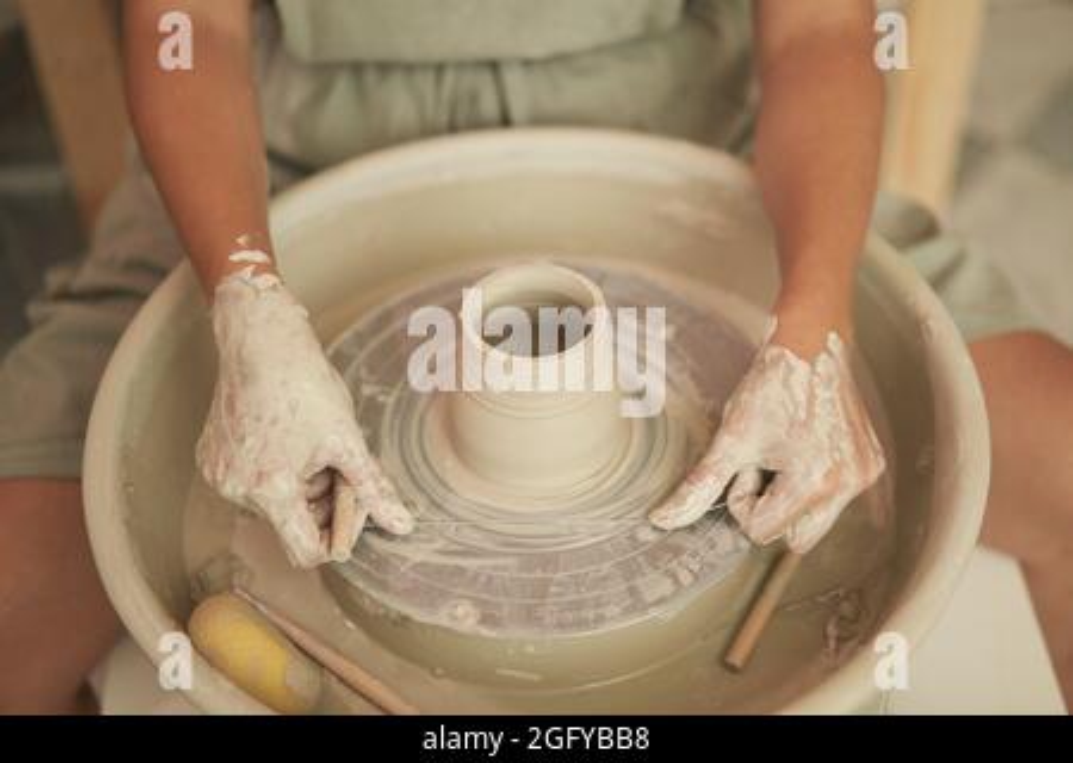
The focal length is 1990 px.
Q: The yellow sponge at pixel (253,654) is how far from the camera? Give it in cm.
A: It's 106.0 cm away.
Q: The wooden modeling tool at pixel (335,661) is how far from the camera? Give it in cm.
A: It's 108.2 cm away.
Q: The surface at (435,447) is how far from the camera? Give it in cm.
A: It's 114.2 cm away.
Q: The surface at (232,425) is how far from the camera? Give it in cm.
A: It's 108.9 cm away.
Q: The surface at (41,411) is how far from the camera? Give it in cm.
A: It's 121.8 cm away.
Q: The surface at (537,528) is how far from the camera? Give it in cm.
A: It's 110.1 cm away.
